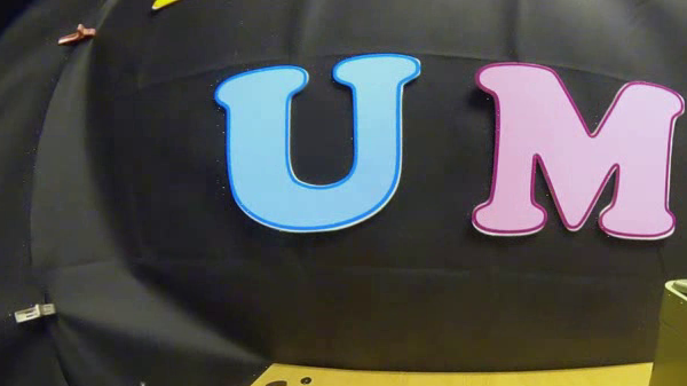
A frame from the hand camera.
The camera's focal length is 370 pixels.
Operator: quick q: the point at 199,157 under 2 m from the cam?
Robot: Yep.
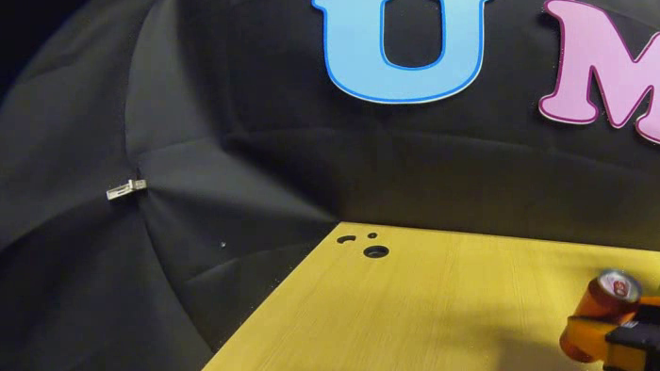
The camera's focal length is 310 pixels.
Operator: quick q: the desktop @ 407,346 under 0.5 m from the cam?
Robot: Yep.
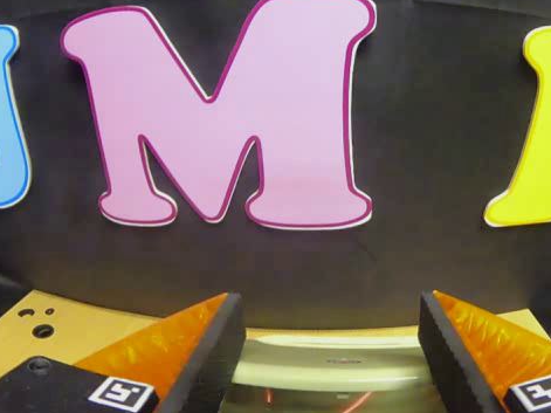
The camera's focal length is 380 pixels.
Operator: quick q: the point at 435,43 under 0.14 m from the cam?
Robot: Nope.
